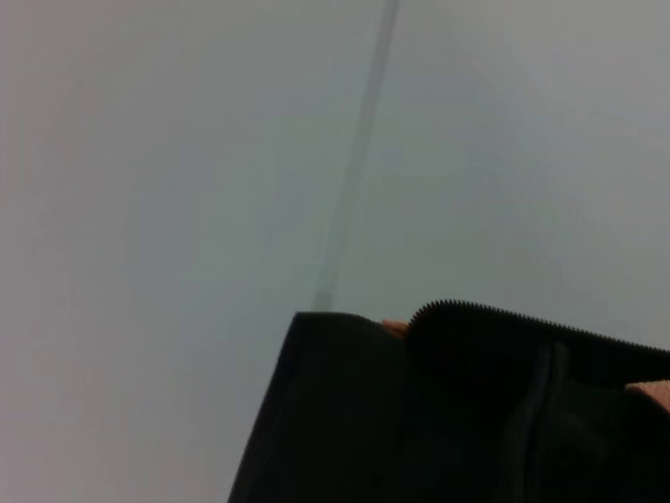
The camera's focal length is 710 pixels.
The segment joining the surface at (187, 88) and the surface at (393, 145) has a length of 0.16 m.
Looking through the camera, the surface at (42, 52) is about 0.52 m away.
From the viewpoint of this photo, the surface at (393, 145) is 0.55 m away.
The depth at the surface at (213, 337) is 0.55 m.
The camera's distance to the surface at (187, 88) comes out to 0.52 m.
